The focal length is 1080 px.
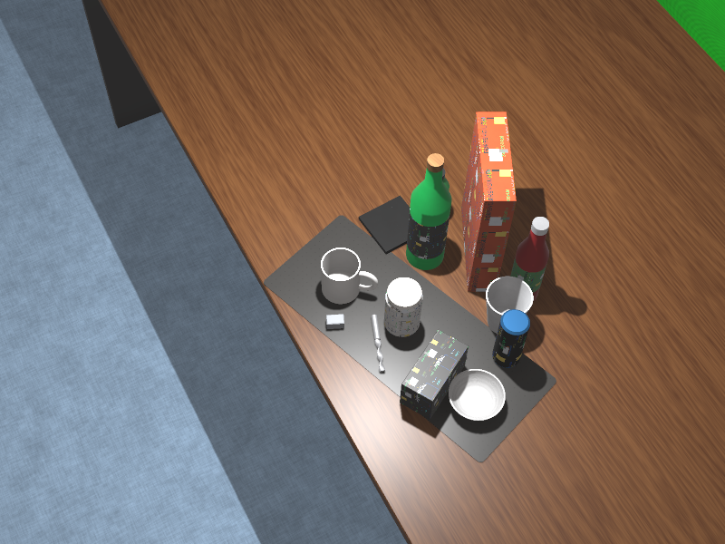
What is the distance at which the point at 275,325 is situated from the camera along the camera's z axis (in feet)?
9.154

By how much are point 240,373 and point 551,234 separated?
933mm

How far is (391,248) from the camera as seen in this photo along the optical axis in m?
2.144

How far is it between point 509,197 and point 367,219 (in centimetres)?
40.5

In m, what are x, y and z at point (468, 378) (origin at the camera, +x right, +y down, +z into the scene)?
(0.195, 0.196, 1.986)

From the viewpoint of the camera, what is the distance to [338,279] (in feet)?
6.611

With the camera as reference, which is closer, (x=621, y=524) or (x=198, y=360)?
(x=621, y=524)

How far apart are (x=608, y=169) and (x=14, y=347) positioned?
5.052ft

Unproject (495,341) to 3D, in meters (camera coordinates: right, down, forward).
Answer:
(0.245, 0.128, 1.989)

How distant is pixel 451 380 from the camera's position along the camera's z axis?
196.4cm

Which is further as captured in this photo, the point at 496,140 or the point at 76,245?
the point at 76,245

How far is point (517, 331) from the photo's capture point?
190.4cm

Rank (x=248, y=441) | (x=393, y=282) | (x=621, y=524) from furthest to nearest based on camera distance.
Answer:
1. (x=248, y=441)
2. (x=393, y=282)
3. (x=621, y=524)

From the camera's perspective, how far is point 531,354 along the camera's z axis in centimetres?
203.4

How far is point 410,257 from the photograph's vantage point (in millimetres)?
2122

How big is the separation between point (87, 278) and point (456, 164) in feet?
3.687

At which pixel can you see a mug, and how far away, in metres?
(343, 276), 2.114 metres

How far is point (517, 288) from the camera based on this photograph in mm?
2029
